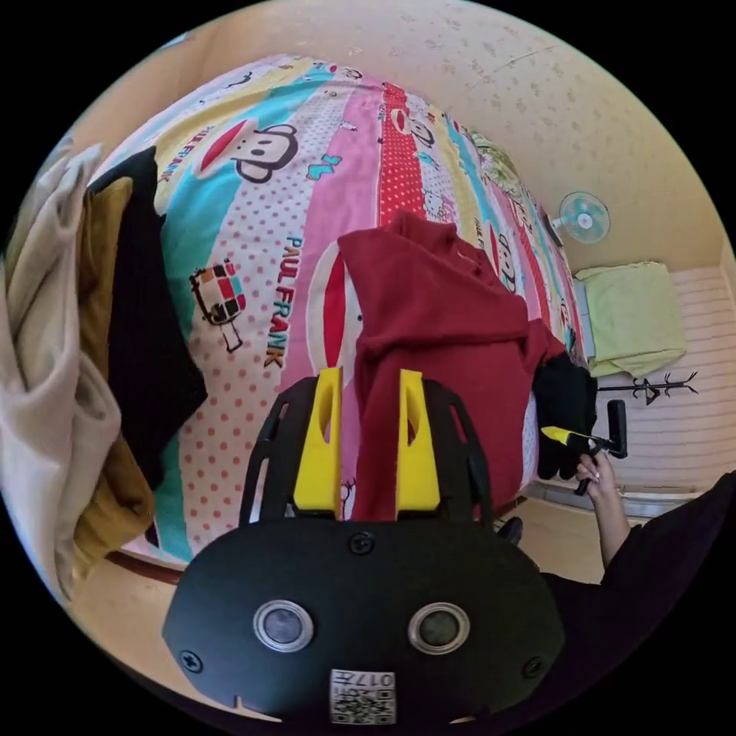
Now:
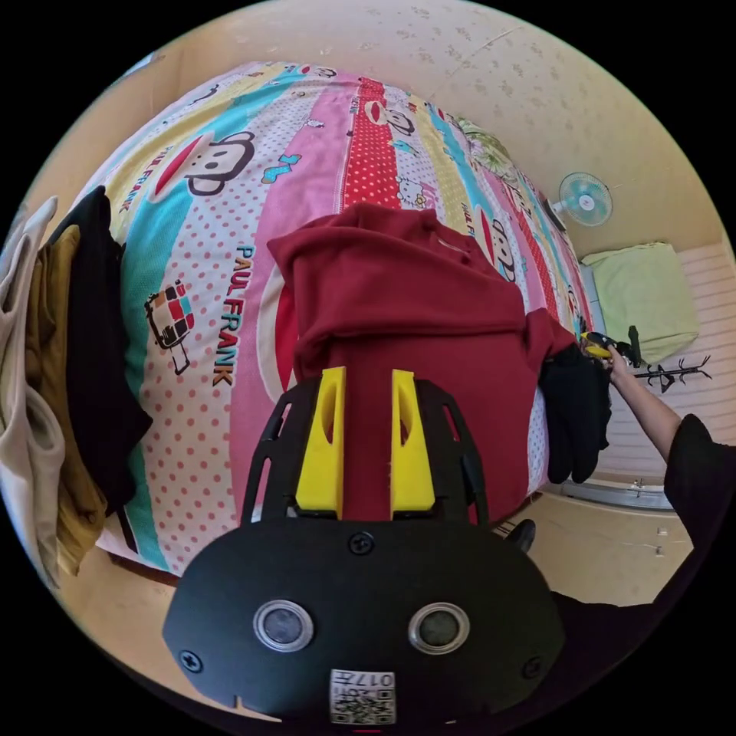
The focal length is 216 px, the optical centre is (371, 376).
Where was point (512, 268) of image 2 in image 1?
[513, 280]
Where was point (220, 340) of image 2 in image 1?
[272, 325]
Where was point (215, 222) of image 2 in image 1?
[265, 210]
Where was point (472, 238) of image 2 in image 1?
[483, 251]
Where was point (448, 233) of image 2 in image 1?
[464, 246]
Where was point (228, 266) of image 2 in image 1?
[278, 253]
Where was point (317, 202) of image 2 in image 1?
[356, 205]
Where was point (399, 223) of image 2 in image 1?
[430, 235]
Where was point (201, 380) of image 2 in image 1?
[253, 360]
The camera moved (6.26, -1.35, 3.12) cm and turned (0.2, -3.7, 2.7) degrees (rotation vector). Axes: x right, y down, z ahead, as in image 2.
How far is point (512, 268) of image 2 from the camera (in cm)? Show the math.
Match in image 1: (513, 280)
Lens distortion: too large to triangulate
Depth by eye ≈ 45.3 cm
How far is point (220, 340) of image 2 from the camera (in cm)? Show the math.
Match in image 1: (272, 325)
Lens distortion: too large to triangulate
Depth by eye ≈ 19.4 cm
